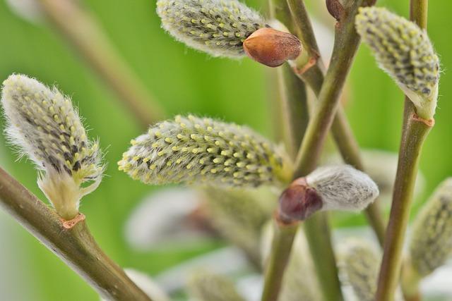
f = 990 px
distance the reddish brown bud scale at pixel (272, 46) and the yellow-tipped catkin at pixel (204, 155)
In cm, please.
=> 2.2
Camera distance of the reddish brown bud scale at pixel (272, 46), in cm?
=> 15.6
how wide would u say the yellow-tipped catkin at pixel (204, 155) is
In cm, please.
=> 1.1
